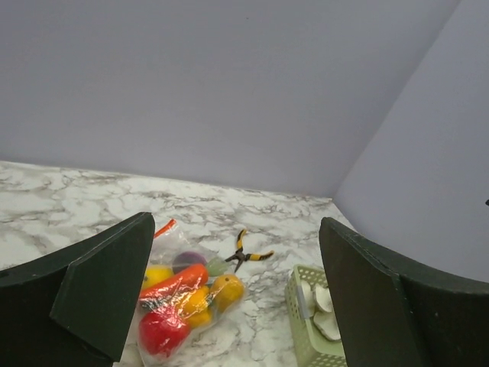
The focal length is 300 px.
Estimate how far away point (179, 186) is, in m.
0.92
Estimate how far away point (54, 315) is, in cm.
7.4
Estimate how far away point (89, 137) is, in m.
0.77
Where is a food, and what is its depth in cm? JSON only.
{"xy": [228, 288], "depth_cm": 53.3}
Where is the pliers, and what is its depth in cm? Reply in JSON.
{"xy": [240, 256], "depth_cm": 75.5}
